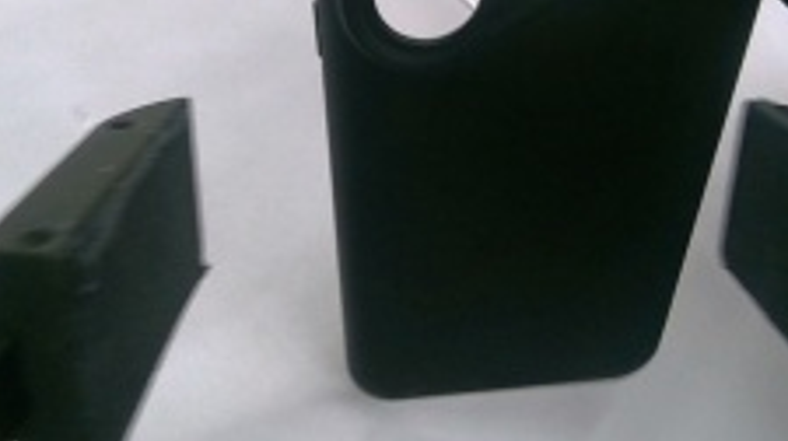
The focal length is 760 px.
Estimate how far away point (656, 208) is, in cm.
15.4
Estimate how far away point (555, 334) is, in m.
0.175
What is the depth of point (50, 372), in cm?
6.8
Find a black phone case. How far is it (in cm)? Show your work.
Position in the image: (527, 127)
Edge pixels: (325, 59), (747, 26)
Size in pixels = sqrt((747 - 325)**2 + (59 - 26)**2) = 423 px
Actual size ~ 7.3 cm
Depth = focal length * actual size / size in pixels = 760 * 7.3 / 423 = 13.1 cm
